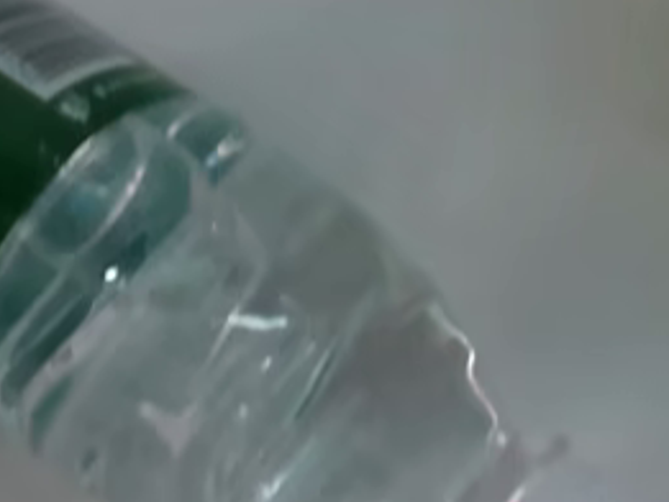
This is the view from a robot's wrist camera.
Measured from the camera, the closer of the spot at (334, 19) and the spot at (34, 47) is the spot at (34, 47).
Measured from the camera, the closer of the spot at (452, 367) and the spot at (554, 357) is the spot at (452, 367).
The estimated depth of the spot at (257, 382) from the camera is twenty-two centimetres.
